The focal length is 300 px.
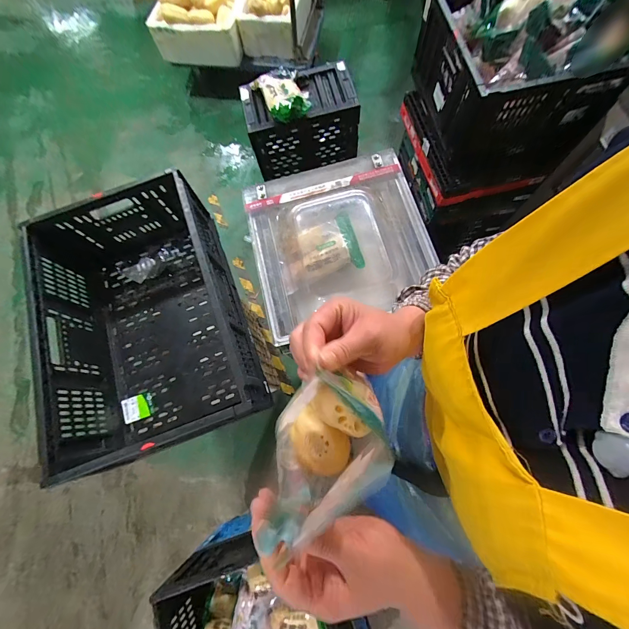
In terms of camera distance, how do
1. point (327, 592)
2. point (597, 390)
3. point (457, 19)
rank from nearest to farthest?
1. point (597, 390)
2. point (327, 592)
3. point (457, 19)

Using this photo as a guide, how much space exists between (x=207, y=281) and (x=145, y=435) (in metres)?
0.44

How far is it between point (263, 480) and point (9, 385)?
1342mm

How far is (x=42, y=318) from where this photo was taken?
642mm

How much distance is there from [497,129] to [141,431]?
1.14 metres

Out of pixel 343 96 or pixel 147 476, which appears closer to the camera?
pixel 343 96

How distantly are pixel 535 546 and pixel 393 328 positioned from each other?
16.7cm

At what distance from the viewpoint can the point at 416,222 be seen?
0.75 m

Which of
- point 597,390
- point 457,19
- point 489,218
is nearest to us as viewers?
point 597,390

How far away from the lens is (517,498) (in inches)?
7.78

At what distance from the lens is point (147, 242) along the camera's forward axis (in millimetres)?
881

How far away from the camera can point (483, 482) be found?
0.23m

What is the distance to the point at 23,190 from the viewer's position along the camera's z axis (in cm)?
188.8

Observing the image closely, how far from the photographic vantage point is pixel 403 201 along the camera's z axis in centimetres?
79.0

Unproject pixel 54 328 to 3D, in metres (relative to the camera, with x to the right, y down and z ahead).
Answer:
(-0.581, 0.030, 0.664)

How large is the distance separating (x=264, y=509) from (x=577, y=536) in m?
0.21

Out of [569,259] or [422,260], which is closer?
[569,259]

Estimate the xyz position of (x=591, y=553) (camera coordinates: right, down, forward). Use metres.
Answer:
(0.146, 0.126, 0.156)

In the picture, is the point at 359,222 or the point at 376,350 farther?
the point at 359,222

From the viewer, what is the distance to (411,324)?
0.28 metres

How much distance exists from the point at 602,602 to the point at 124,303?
3.296 ft

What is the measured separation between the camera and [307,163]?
1.17m

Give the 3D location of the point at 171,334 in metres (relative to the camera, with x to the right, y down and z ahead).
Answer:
(-0.398, 0.056, 0.825)
